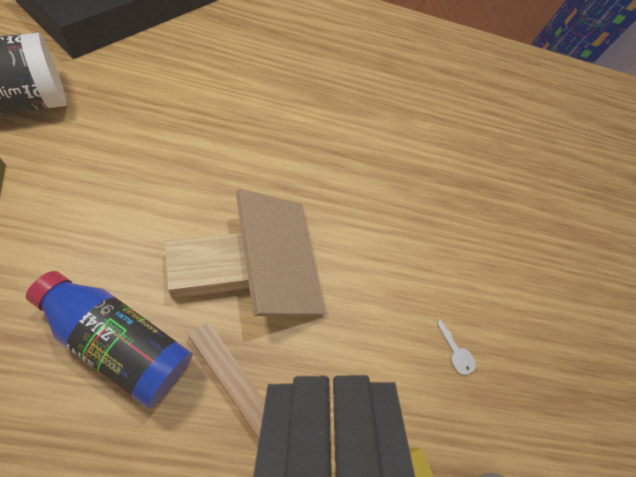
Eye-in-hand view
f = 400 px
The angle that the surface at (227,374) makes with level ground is 0 degrees.
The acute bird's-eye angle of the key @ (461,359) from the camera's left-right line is 64 degrees.
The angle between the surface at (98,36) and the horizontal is 90 degrees.
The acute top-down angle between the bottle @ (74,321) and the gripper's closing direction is 33 degrees.
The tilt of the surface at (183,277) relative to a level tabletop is 0 degrees.
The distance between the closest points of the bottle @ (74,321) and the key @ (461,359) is 0.236 m.
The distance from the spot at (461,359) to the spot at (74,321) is 0.337 m.
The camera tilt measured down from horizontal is 61 degrees.
